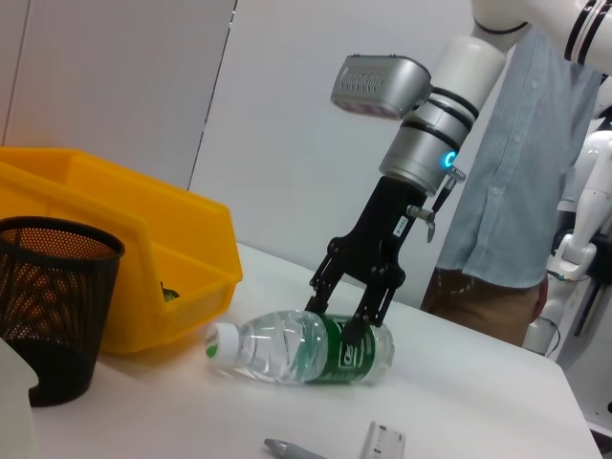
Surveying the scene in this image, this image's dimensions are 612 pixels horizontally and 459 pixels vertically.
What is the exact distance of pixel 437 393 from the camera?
0.593 metres

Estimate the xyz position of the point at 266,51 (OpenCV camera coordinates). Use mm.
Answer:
(-50, -268, 868)

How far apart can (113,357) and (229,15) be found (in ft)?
1.883

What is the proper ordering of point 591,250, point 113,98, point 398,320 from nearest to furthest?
point 113,98, point 398,320, point 591,250

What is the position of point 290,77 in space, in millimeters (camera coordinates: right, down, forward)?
(-14, -228, 867)

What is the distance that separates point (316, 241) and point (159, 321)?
0.485m

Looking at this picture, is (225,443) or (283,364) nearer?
(225,443)

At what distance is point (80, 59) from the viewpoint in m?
0.583

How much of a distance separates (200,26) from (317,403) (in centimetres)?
53.3

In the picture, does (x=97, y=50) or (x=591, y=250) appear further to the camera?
(x=591, y=250)

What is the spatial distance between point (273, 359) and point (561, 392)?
0.403m

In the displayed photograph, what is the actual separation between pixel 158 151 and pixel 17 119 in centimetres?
27.0

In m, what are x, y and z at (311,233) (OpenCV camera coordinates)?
(0.018, 0.004, 0.903)

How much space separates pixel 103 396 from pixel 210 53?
565 mm

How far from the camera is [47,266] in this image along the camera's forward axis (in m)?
0.359

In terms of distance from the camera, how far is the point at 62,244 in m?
0.426

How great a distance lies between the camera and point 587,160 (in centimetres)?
191.4

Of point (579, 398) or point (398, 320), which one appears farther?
point (579, 398)

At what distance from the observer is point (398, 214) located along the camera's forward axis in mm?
528

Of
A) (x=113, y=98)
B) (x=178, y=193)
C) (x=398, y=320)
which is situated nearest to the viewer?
(x=178, y=193)

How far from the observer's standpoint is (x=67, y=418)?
1.250ft

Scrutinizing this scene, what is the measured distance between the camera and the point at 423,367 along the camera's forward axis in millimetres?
647

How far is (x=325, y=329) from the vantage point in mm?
512
